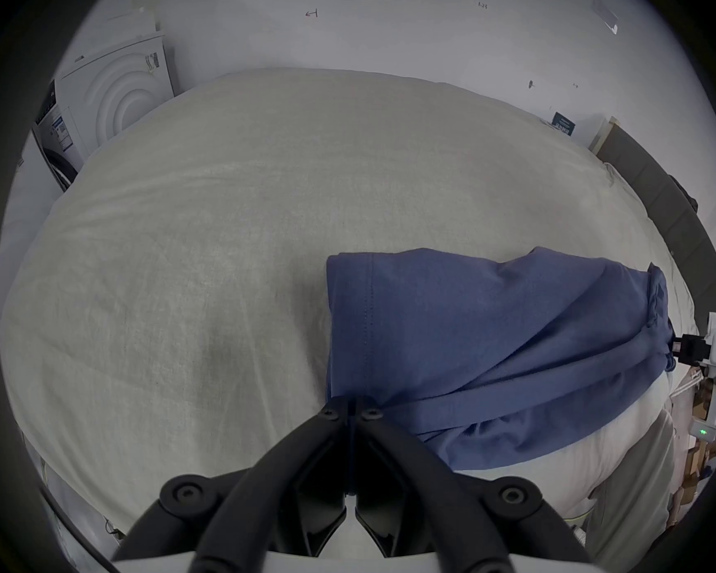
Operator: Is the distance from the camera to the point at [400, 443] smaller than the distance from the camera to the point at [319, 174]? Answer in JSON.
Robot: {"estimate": true}
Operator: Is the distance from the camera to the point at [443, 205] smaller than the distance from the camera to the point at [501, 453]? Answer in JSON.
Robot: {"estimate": false}
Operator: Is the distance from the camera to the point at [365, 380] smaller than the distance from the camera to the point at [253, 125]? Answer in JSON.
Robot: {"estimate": true}
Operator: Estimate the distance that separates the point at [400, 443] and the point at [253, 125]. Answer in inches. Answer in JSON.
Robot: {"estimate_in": 14.6}
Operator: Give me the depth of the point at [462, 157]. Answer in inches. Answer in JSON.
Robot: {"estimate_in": 10.2}
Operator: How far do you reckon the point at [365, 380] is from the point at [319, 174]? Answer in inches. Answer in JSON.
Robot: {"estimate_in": 7.1}
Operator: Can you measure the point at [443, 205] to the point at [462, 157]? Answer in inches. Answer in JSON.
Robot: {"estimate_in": 5.0}
